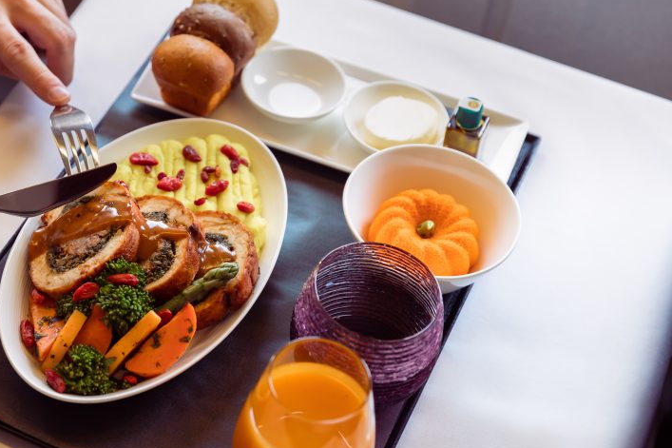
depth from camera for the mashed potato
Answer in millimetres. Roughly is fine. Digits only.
833

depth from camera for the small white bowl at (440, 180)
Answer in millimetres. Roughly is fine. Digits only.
801

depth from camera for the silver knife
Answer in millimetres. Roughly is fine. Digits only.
768

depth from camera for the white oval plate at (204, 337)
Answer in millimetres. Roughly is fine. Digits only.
752

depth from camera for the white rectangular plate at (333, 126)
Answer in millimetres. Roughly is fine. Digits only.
874

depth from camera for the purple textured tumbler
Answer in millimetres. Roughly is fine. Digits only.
714

